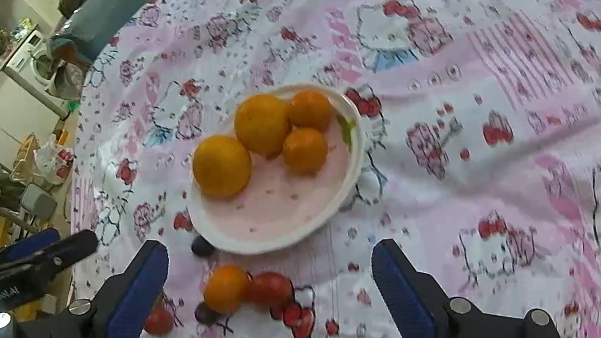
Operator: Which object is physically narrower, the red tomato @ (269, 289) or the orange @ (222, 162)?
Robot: red tomato
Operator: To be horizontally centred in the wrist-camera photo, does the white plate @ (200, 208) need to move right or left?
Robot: right
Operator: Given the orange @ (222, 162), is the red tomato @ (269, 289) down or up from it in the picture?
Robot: down
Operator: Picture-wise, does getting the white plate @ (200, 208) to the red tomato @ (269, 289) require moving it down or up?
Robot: down
